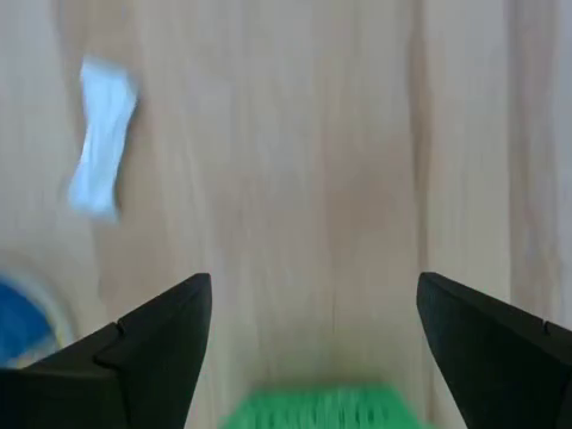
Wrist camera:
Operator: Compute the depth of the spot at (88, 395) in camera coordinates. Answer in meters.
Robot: 0.050 m
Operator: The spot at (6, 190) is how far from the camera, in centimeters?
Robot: 22.5 cm
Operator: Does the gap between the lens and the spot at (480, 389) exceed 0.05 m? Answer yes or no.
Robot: yes
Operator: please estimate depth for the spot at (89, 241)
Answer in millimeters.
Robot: 223 mm
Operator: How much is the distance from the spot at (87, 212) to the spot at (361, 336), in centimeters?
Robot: 17.2 cm
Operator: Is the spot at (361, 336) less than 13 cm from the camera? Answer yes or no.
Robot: no
